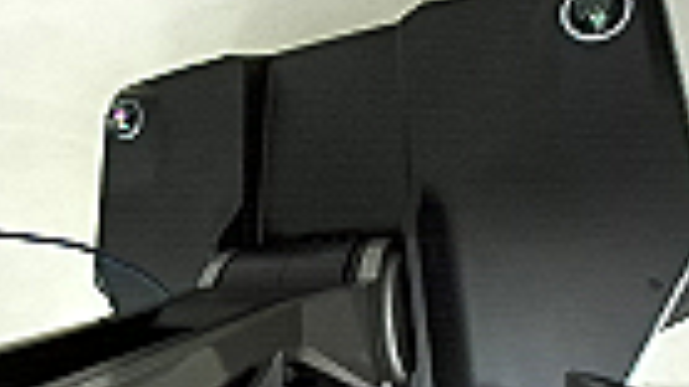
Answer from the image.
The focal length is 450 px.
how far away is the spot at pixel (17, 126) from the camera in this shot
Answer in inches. Approximately 42.2 in
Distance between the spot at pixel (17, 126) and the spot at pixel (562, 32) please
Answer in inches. Approximately 46.6 in
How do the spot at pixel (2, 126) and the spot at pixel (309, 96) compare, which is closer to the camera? The spot at pixel (309, 96)
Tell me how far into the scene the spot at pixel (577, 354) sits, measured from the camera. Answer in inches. Approximately 14.3 in
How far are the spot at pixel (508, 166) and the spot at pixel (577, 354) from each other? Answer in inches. Approximately 6.5 in
